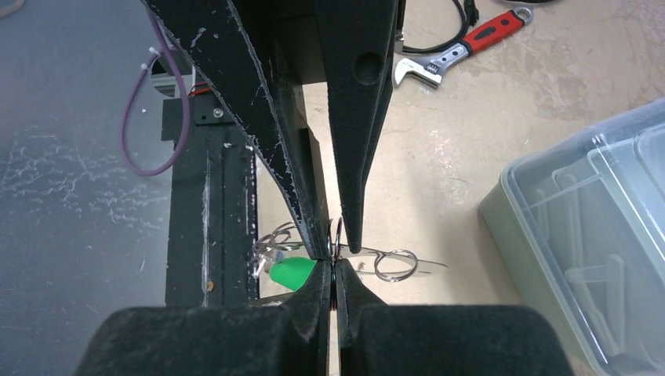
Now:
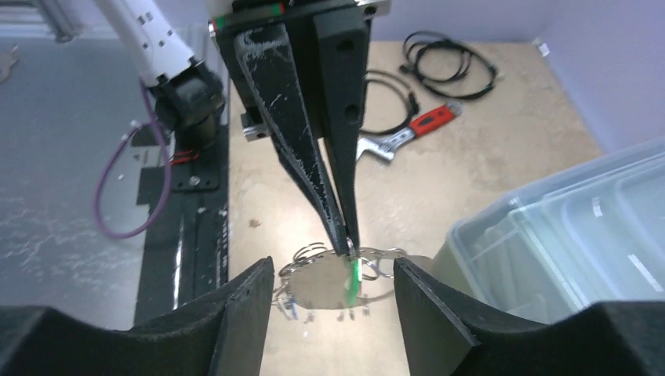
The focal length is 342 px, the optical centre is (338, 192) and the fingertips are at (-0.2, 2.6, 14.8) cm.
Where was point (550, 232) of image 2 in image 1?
[646, 178]
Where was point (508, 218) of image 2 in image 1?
[586, 160]
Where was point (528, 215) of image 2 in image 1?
[615, 157]
